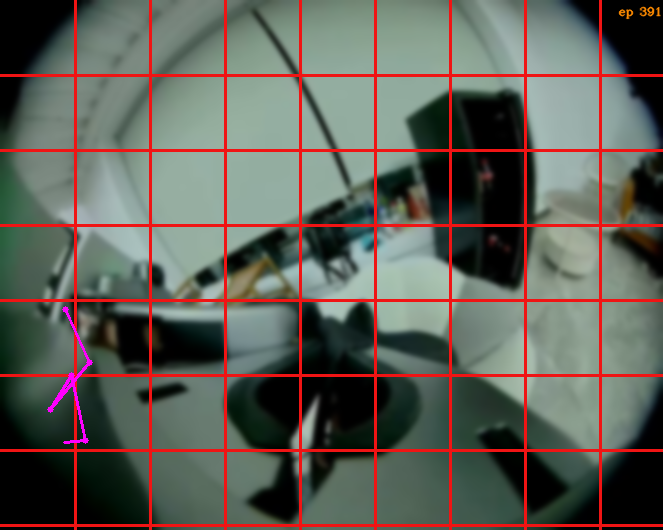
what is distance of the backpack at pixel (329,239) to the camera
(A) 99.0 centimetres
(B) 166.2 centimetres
(A)
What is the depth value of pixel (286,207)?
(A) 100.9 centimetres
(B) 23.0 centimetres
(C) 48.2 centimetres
(A)
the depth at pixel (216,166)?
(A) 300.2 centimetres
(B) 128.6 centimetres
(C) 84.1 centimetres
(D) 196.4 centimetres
(C)
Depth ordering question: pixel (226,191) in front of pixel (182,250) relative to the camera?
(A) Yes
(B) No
(A)
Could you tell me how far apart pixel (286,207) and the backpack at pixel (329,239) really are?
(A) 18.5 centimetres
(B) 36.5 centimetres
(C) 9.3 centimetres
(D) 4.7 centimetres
(B)
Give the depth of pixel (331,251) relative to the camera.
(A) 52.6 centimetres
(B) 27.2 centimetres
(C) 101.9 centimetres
(C)
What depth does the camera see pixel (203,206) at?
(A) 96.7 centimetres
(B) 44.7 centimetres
(A)
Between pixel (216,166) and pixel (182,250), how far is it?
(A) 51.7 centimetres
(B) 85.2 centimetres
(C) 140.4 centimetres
(B)
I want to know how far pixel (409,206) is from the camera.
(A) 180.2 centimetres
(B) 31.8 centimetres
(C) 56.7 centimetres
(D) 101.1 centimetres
(D)
